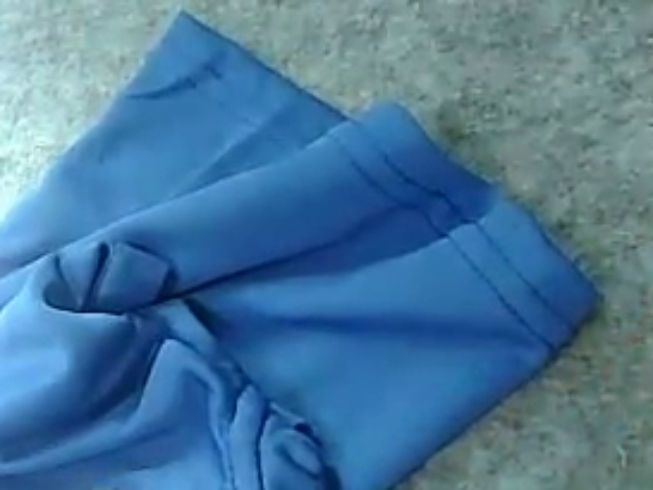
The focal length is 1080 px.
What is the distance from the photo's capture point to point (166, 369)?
11.01 inches

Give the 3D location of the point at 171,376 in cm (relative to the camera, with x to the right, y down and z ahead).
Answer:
(-4.0, 3.4, 27.8)

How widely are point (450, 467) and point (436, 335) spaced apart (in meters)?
0.034

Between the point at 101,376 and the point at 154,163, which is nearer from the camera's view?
the point at 101,376

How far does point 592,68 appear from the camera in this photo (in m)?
0.319

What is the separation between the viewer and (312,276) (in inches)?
11.65

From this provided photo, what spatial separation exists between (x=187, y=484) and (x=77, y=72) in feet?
0.540

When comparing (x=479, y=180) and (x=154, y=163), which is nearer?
(x=479, y=180)

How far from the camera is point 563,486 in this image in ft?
0.886

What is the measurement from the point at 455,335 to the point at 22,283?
12.5cm

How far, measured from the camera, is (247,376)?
293mm

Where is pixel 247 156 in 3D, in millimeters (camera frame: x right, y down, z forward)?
(-24, -27, 330)

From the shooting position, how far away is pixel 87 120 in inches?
14.24

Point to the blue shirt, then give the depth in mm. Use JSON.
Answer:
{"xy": [190, 357], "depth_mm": 279}

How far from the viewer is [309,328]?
11.59 inches

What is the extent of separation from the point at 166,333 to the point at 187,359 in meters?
0.018

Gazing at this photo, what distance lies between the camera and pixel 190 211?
0.978 feet

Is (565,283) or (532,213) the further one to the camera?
(532,213)
